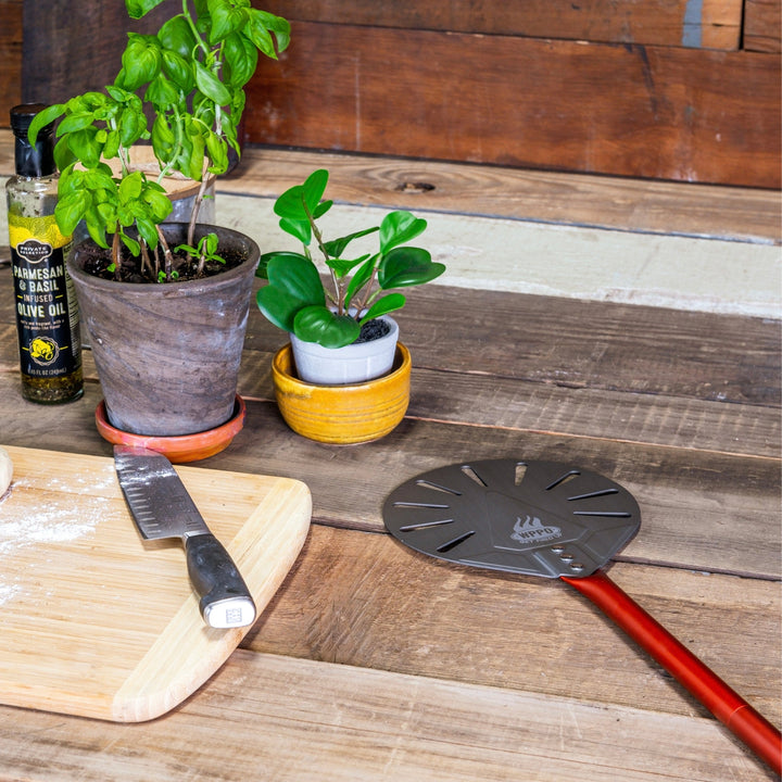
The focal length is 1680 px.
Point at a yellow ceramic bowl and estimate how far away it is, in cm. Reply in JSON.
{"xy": [342, 402], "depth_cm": 125.5}
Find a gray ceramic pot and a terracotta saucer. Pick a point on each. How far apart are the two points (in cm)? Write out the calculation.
Gray ceramic pot: at (169, 341), depth ≈ 119.1 cm
Terracotta saucer: at (179, 441), depth ≈ 122.9 cm
Gap in the image plane ≈ 7.2 cm
Depth gap = 122.9 - 119.1 = 3.8 cm
Total distance = √(gap in the image plane² + depth gap²) = √(7.2² + 3.8²) = 8.1 cm
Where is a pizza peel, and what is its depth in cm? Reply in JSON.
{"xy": [563, 551], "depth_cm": 113.1}
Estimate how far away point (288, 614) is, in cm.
109.0
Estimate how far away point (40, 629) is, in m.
1.038
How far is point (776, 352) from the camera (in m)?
1.462
